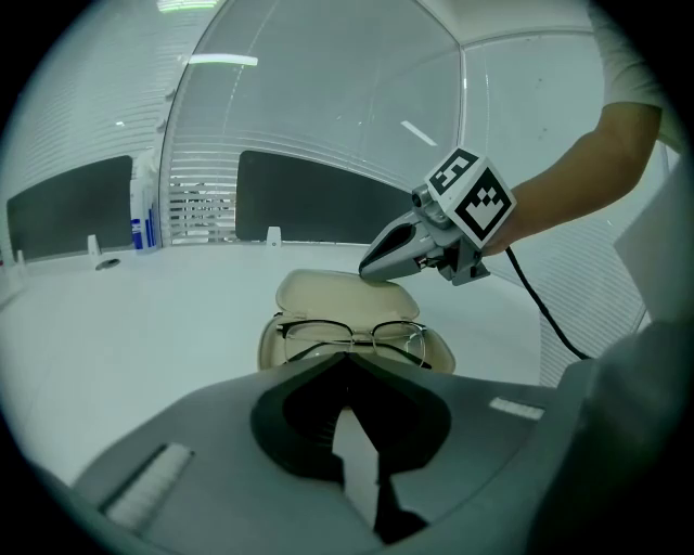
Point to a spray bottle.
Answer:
(142, 206)

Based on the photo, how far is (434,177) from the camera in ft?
0.517

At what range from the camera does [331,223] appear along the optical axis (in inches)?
20.66

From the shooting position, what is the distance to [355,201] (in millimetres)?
532

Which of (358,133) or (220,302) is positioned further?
(358,133)

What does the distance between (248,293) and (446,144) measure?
43.53 inches

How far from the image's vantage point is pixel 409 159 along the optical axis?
608 mm

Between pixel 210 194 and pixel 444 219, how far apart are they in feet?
1.748

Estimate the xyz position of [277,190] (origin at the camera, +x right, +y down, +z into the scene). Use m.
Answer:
(-0.194, -0.232, 0.399)

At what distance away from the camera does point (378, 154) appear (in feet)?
1.763

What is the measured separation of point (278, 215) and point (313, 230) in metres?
0.121

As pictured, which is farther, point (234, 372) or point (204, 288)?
point (204, 288)

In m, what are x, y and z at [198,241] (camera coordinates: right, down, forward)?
(-0.422, -0.095, 0.364)

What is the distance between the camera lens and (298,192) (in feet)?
1.414

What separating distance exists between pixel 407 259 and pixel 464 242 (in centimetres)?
6.4

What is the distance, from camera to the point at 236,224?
0.384m

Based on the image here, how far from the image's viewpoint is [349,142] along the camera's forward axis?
1.546 feet

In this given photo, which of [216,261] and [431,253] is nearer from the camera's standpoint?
[431,253]
